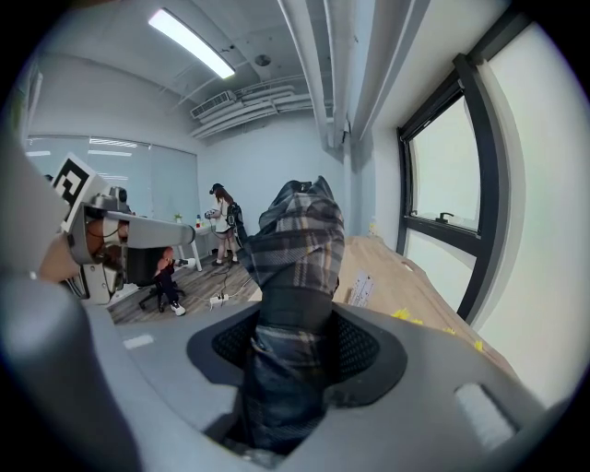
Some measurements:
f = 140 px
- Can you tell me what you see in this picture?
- A bunched-up plaid fabric item is at the gripper in front of a wooden table, in a room with a black-framed window, ceiling pipes and people in the background.
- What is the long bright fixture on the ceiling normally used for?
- Lighting the room
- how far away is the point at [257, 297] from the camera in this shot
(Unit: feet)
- 1.5 feet
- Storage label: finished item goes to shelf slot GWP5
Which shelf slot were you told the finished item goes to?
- The finished item goes to shelf slot GWP5.
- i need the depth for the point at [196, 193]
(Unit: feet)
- 8.5 feet
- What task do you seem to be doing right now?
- Handling a plaid fabric item
